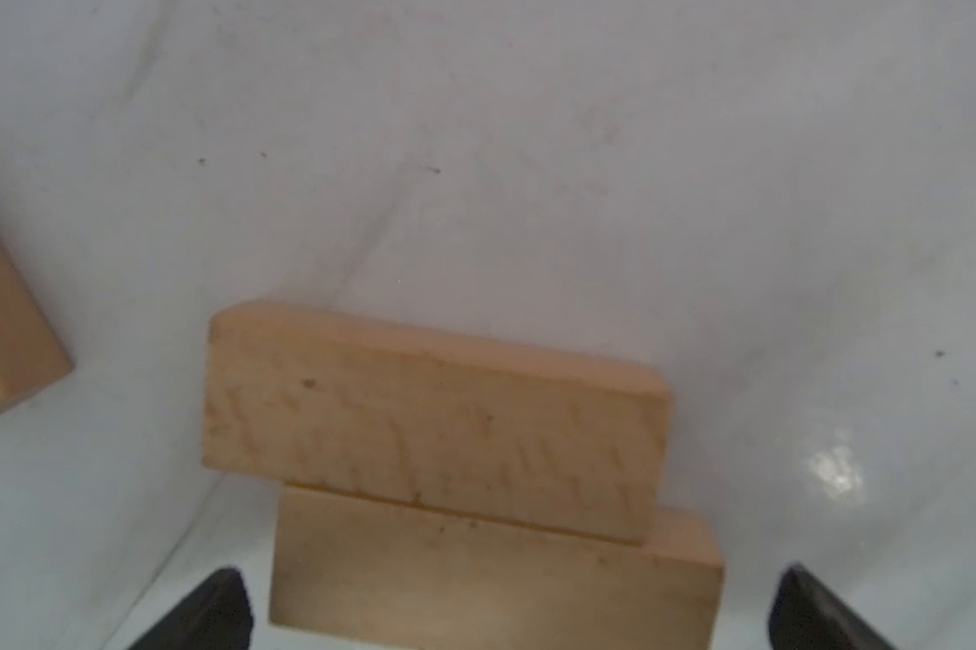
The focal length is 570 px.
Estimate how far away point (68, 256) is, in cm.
10.5
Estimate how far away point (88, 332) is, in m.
0.107
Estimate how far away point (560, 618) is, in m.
0.098
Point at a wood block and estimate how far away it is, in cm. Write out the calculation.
Pixel: (387, 573)
Endpoints: (276, 540), (716, 609)
Size in the image = √((716 − 276)² + (609 − 540)²) = 445 px
Real size ≈ 7.5 cm
Distance from the camera = focal length × real size / size in the image = 570 × 7.5 / 445 = 9.6 cm
